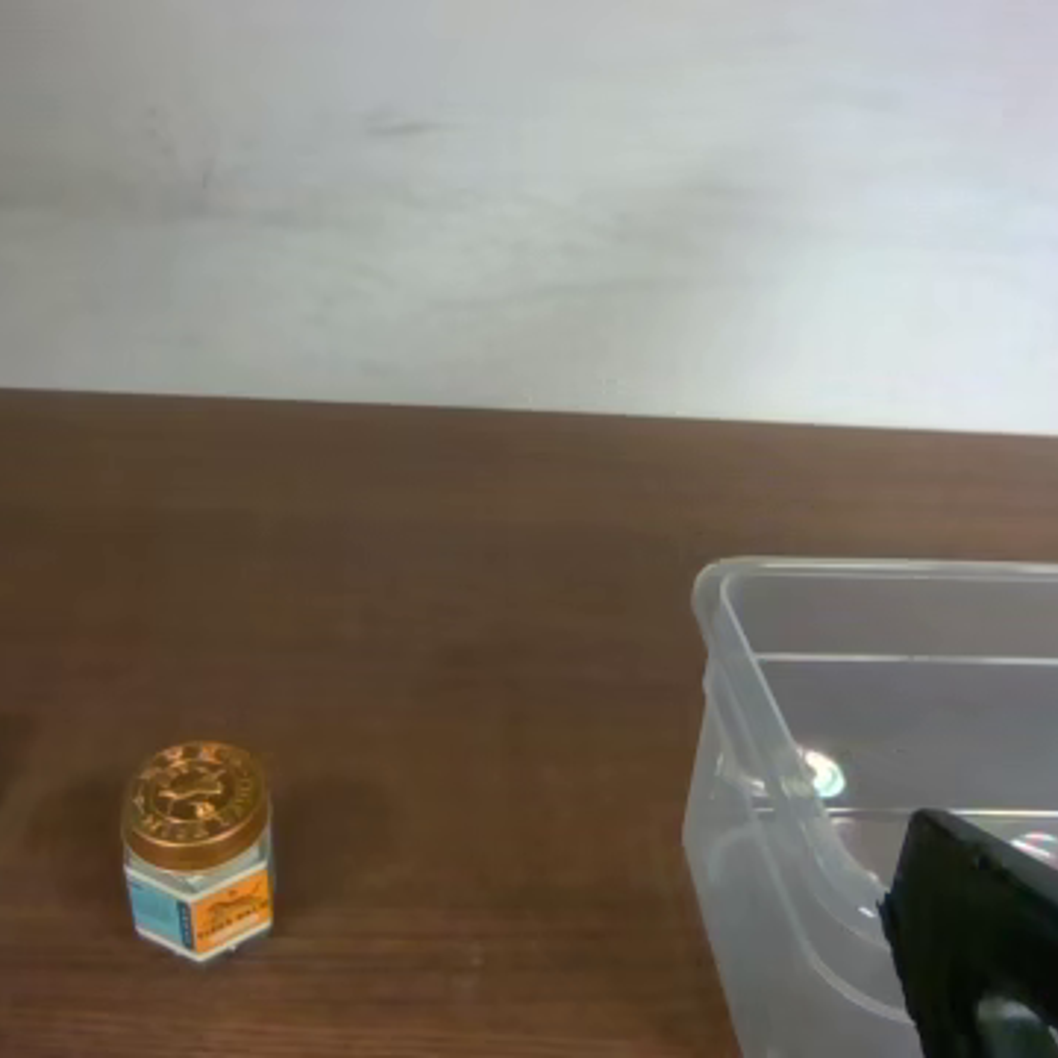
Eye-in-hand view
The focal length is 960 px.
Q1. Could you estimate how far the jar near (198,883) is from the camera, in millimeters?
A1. 253mm.

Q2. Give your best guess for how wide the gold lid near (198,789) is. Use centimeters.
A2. 3.9cm.

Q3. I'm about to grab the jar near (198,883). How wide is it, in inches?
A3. 1.5in.

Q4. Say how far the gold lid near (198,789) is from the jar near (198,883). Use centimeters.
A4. 2.5cm.

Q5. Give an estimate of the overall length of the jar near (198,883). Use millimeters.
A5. 60mm.

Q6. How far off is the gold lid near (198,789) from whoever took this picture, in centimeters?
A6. 26.2cm.

